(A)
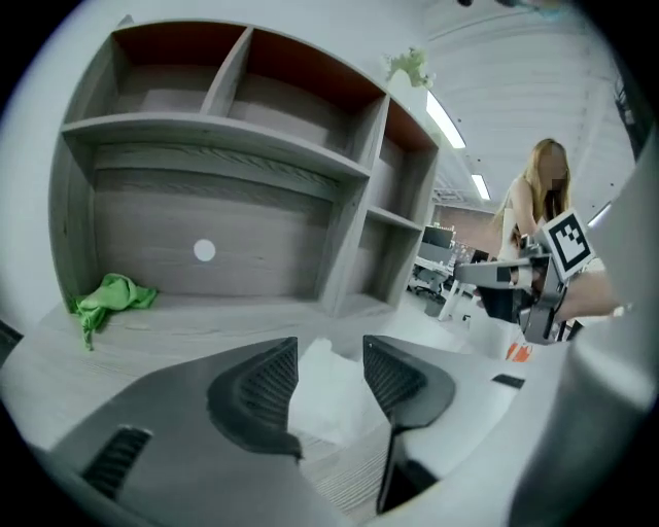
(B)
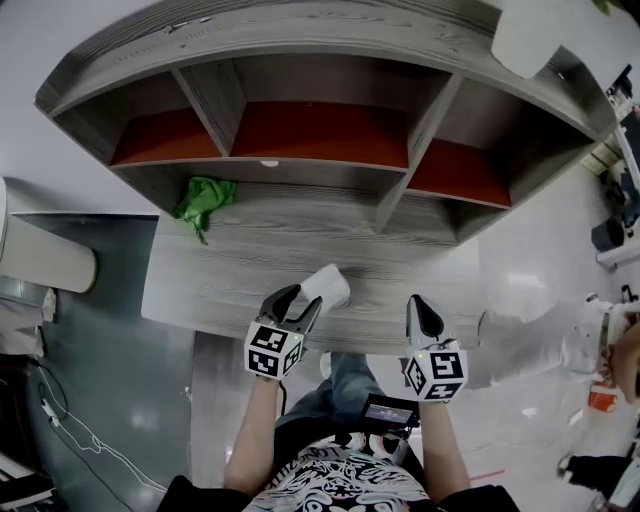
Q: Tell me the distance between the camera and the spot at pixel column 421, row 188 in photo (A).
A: around 0.428 metres
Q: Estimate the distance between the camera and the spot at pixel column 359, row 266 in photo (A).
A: around 0.530 metres
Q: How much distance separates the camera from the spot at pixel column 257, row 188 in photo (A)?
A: around 0.306 metres
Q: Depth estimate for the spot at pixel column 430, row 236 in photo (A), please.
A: around 2.301 metres
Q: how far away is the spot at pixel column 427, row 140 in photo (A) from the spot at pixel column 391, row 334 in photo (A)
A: around 0.567 metres
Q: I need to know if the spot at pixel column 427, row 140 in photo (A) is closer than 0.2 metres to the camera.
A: no
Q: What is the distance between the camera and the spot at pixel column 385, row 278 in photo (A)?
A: around 0.550 metres
